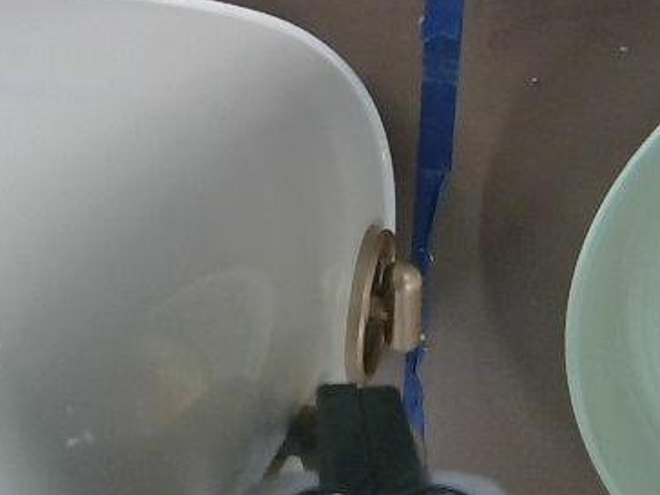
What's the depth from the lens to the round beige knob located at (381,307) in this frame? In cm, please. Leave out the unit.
20.9

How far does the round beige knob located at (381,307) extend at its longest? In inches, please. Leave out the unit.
1.3

